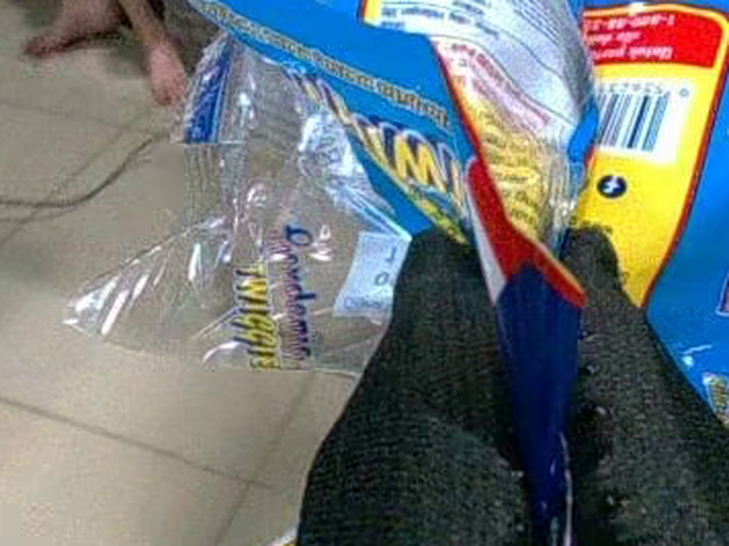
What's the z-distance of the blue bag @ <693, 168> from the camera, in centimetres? About 11.3 cm.
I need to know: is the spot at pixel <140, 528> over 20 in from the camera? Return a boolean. True
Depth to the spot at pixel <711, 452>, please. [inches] About 2.5 in.
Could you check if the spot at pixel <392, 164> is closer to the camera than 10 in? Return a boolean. True
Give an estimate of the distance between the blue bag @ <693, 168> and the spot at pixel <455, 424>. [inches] About 2.7 in.
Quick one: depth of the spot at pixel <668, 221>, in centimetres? About 11.4 cm.
